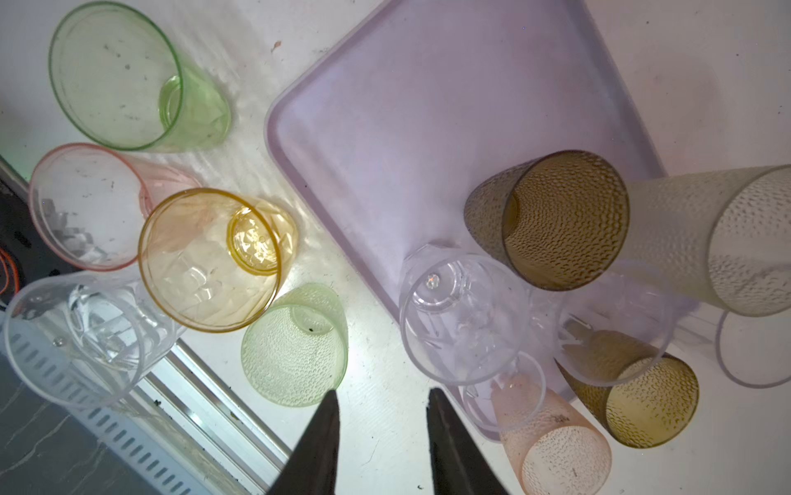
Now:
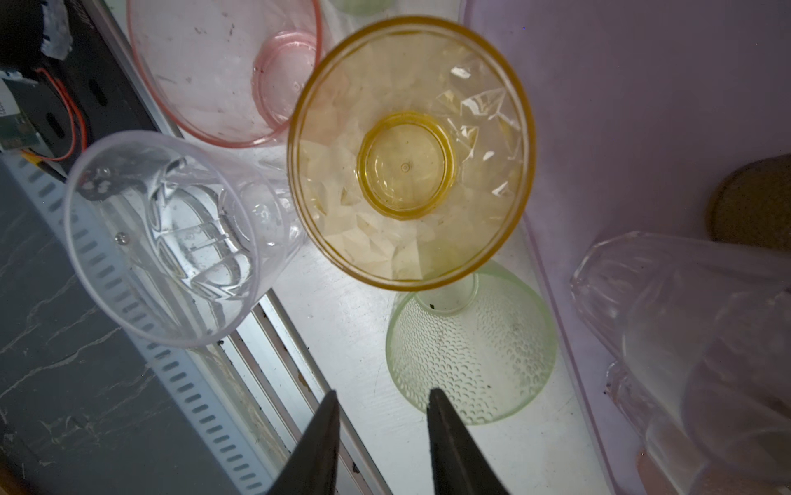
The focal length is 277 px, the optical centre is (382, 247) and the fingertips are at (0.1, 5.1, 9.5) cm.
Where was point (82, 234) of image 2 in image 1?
[25, 347]
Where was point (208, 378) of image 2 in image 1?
[153, 436]
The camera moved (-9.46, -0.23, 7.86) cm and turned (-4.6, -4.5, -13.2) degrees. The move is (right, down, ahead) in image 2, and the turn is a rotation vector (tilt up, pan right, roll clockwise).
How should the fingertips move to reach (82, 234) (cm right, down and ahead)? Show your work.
Match in image 1: (25, 347)
Lens distortion: small, but non-square pixels can throw off triangulation
Depth by eye ≈ 20.8 cm
Right of the camera = (x − centre x) × depth ÷ focal length = (82 − 382) × 20.8 ÷ 277 = -22.5 cm
Down from the camera = (y − centre y) × depth ÷ focal length = (234 − 247) × 20.8 ÷ 277 = -1.0 cm
From the fingertips = (right, down, depth) − fingertips = (-22.5, -1.0, 20.8) − (0.1, 5.1, 9.5) = (-22.6, -6.1, 11.3) cm
Between the fingers? no
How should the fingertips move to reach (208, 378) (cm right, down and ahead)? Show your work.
Match in image 1: (153, 436)
Lens distortion: small, but non-square pixels can throw off triangulation
Depth by eye ≈ 23.2 cm
Right of the camera ≈ -14.6 cm
Down from the camera ≈ 10.2 cm
From the fingertips = (right, down, depth) − fingertips = (-14.6, 10.2, 23.2) − (0.1, 5.1, 9.5) = (-14.7, 5.1, 13.7) cm
Between the fingers? no
